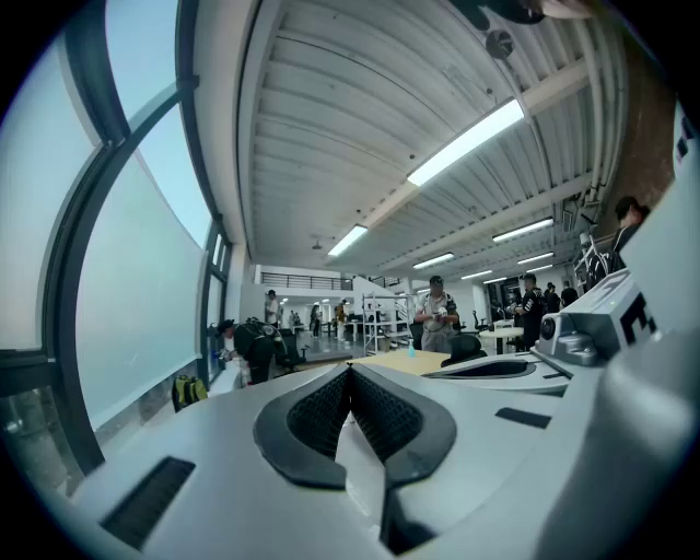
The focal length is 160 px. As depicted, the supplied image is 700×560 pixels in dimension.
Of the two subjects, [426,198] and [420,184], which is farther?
[426,198]

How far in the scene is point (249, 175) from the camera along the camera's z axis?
1491 mm

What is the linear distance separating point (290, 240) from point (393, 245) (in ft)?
7.630

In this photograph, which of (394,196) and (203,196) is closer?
(203,196)

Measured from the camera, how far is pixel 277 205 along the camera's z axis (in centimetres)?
221.5

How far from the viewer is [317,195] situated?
209.3 centimetres

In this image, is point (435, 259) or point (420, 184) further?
point (435, 259)

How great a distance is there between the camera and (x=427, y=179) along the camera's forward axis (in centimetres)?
140.2

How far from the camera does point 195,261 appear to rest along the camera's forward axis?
137.7 cm

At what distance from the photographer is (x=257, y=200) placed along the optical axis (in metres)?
2.064

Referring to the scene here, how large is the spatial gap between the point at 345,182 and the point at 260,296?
7.534 feet

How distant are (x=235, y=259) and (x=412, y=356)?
124.57 inches

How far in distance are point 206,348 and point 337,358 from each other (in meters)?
3.155

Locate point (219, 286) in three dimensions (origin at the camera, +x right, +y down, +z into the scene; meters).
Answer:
(-2.044, 0.026, 2.227)

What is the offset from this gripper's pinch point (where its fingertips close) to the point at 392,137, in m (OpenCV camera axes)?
(0.410, -1.483, 1.158)

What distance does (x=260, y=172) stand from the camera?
1.589m

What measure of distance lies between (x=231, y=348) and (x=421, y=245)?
448.1cm

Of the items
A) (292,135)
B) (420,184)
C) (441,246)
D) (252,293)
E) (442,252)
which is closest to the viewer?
(292,135)

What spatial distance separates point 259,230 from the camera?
283.5 centimetres

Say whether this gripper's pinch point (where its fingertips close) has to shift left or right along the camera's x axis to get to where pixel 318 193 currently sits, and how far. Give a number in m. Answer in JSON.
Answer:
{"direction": "left", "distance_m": 0.414}

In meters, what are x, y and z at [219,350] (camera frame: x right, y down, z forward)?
(-2.080, 1.065, 2.158)

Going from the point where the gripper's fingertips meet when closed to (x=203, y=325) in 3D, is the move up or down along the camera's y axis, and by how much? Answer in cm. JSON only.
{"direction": "down", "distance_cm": 41.5}

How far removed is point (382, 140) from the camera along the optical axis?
1310mm

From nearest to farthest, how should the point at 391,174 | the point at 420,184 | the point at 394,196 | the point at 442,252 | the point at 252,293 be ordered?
the point at 420,184
the point at 391,174
the point at 394,196
the point at 252,293
the point at 442,252

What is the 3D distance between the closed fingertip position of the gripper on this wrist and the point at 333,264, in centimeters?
457.3

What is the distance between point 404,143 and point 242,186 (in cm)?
181.2

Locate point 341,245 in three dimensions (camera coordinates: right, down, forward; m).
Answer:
(-0.126, -0.685, 2.870)
